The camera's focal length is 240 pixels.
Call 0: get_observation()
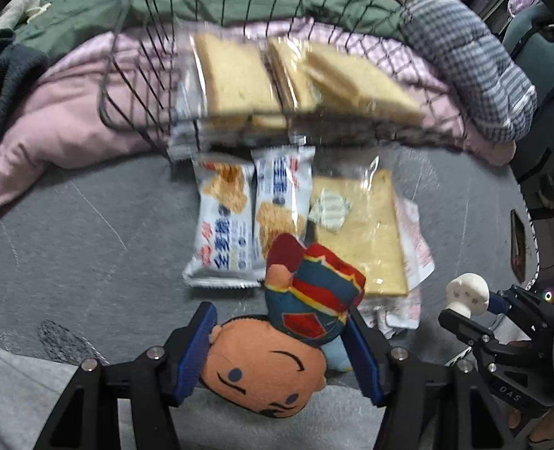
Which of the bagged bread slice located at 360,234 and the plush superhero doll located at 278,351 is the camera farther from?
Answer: the bagged bread slice
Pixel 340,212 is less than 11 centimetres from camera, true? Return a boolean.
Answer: false
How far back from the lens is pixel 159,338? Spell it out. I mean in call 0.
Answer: seventeen centimetres
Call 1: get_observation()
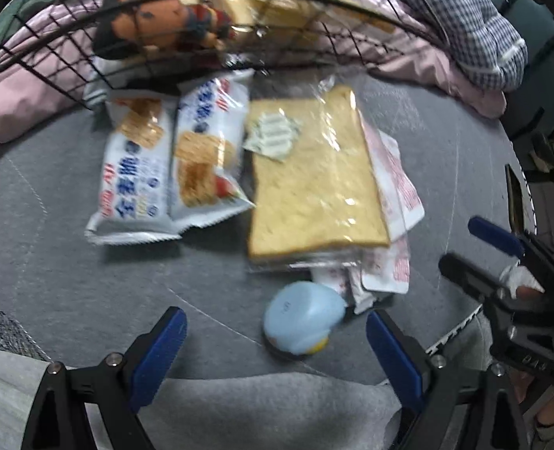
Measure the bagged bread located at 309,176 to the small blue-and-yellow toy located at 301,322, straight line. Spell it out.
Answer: nine centimetres
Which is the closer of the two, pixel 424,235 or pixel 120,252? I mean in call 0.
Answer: pixel 120,252
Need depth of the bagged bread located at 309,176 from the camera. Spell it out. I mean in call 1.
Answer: fifteen centimetres
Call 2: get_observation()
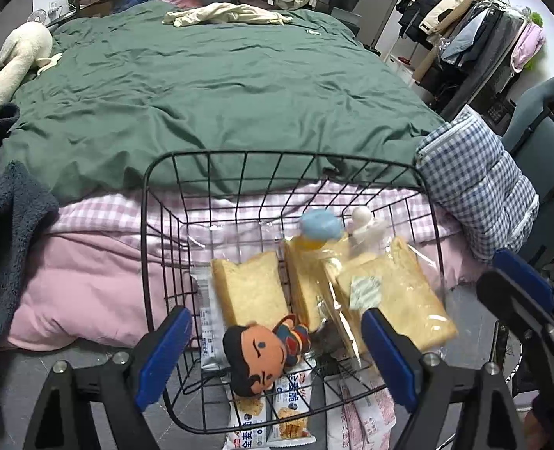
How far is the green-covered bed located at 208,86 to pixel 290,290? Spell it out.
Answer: thirty-eight centimetres
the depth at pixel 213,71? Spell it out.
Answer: forty-one centimetres
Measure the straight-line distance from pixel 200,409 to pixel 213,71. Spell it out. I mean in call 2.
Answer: fifty-seven centimetres
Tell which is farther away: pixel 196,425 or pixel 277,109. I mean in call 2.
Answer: pixel 277,109
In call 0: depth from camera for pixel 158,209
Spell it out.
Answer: twenty-one centimetres
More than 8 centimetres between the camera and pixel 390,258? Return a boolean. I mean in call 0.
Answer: true
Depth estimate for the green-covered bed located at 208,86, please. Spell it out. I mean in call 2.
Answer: thirty-eight centimetres
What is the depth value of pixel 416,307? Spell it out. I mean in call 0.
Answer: twenty-one centimetres
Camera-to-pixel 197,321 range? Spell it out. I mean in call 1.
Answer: fourteen centimetres
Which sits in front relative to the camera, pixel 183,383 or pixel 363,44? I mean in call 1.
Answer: pixel 183,383
